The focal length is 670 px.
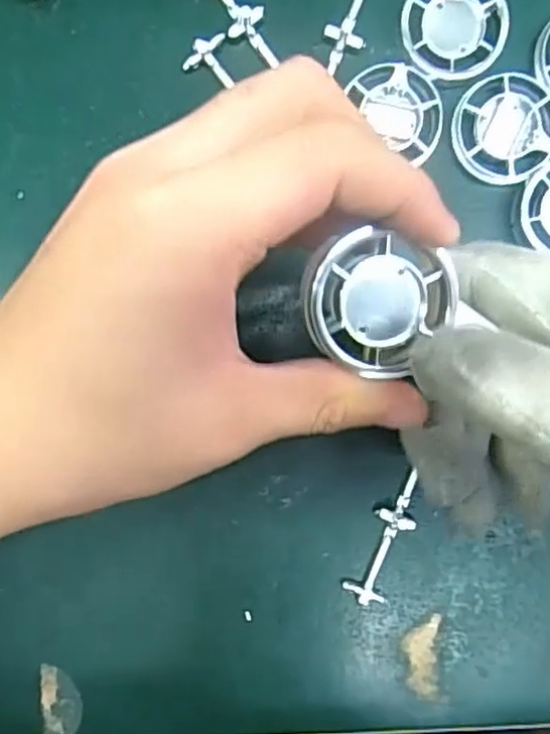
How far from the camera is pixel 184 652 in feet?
0.85

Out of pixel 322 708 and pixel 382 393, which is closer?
pixel 382 393

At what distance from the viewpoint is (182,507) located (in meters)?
0.26

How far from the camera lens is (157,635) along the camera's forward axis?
0.848ft

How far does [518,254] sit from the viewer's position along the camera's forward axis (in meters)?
0.18

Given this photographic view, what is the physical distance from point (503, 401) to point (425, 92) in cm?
14.9

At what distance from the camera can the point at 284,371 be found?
17.1 cm

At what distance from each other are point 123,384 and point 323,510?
0.446 feet

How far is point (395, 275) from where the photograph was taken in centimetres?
17.6

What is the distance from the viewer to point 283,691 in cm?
26.1

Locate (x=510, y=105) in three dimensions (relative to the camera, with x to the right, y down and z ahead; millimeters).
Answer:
(87, -96, 255)

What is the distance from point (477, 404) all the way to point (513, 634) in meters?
0.16

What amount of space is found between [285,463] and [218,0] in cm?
17.6

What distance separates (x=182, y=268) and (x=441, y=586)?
7.32 inches

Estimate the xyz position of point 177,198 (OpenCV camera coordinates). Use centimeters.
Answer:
(-2.0, -3.4, 13.7)

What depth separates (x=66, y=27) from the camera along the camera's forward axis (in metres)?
0.26

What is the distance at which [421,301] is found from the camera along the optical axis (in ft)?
0.59

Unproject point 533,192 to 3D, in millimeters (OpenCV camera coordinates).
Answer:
(96, -65, 255)

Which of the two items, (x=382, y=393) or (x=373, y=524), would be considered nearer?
(x=382, y=393)

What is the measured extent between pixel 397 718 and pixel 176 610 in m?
0.10
